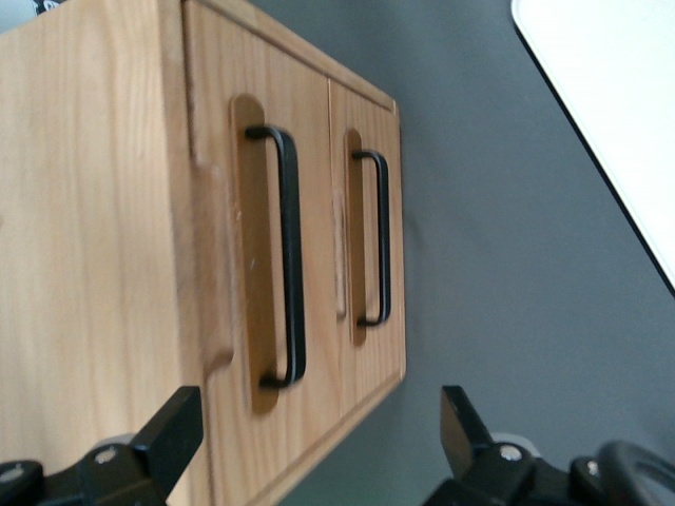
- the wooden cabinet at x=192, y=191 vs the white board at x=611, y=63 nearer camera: wooden cabinet
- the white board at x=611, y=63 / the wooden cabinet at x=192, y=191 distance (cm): 39.2
